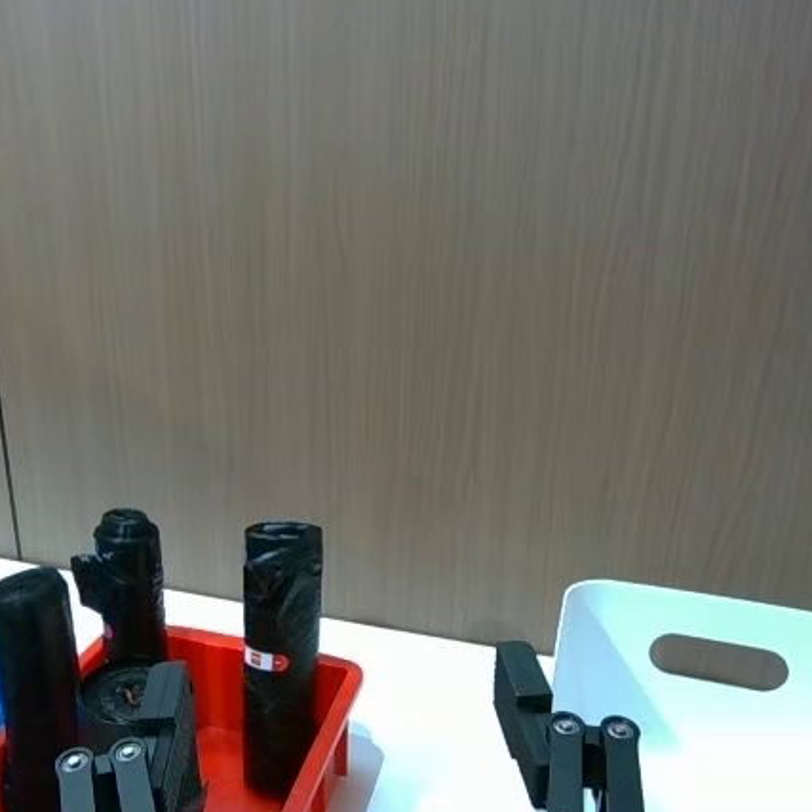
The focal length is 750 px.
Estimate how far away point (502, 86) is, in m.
0.489
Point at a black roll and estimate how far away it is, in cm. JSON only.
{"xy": [280, 548], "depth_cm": 42.1}
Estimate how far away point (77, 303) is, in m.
0.645
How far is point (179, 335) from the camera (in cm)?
62.4
